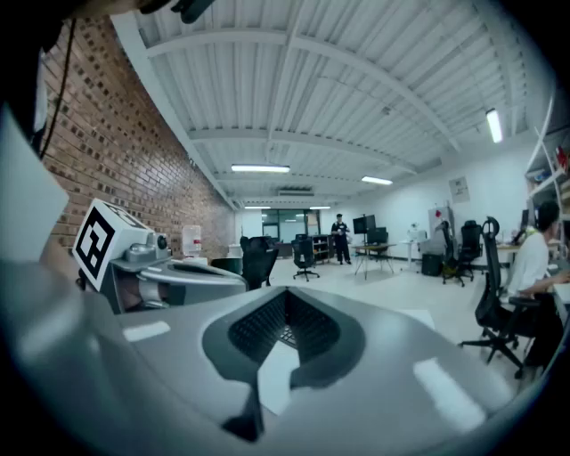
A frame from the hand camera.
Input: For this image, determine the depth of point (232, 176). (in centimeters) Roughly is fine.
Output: Approx. 343 centimeters.
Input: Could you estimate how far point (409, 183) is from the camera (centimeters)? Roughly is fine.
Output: Approx. 319 centimeters.
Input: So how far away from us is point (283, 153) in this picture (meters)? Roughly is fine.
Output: Approx. 2.73 meters.
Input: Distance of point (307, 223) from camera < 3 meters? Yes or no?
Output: No.
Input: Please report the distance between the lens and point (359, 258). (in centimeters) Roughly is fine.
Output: Approx. 462 centimeters.
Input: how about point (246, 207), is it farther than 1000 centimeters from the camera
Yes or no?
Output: No.
